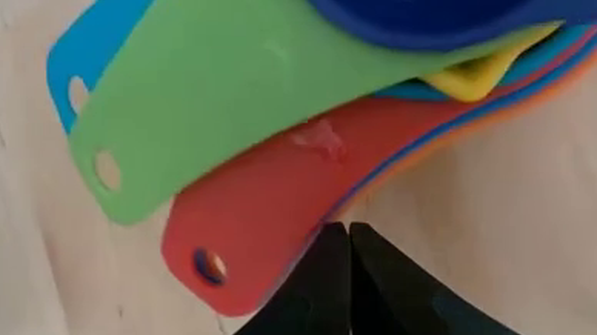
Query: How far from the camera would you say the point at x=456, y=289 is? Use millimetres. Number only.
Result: 154
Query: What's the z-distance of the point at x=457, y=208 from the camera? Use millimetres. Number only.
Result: 152
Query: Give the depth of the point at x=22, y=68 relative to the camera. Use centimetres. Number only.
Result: 19.1
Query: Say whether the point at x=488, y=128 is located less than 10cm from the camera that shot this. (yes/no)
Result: no
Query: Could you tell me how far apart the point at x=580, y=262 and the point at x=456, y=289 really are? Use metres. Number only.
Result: 0.036
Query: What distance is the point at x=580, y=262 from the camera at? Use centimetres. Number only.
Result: 14.4
